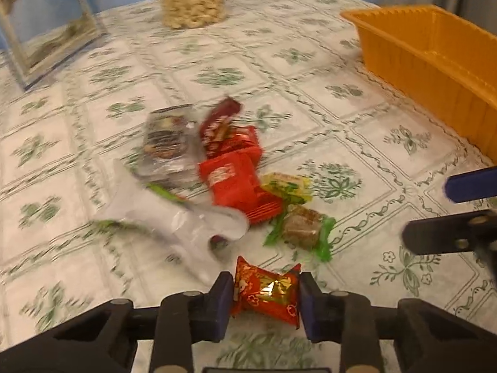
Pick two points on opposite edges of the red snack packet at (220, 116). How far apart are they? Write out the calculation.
Real span ~ 4.2 cm
Opposite edges: (204, 148), (230, 98)
Apparent span = sqrt((230 - 204)**2 + (148 - 98)**2) = 56 px
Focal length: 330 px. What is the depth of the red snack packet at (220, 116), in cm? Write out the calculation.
Distance from the camera = focal length * real span / apparent span = 330 * 4.2 / 56 = 24.8 cm
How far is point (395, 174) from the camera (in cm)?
24.2
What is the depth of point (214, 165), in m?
0.22
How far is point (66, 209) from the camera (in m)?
0.21
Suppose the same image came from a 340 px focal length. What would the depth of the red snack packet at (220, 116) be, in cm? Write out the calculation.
Distance from the camera = focal length * real span / apparent span = 340 * 4.2 / 56 = 25.5 cm
